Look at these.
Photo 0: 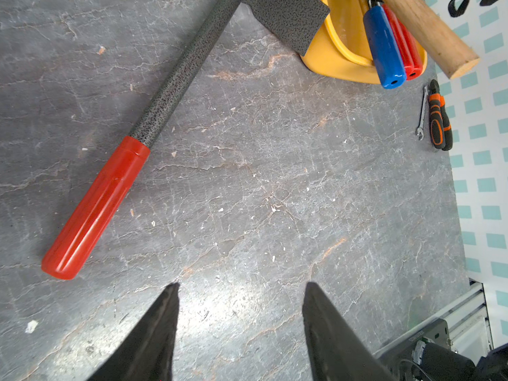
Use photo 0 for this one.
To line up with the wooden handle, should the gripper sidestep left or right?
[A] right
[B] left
A
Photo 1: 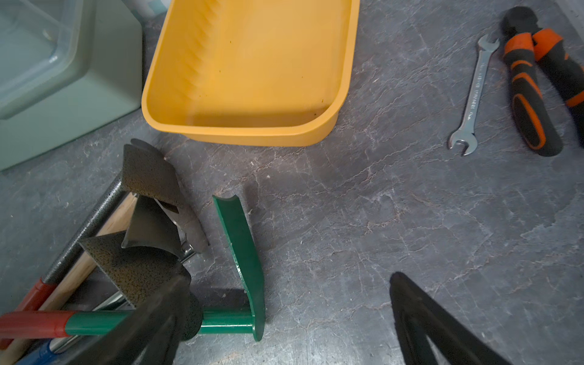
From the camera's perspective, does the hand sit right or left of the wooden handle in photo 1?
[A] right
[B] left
A
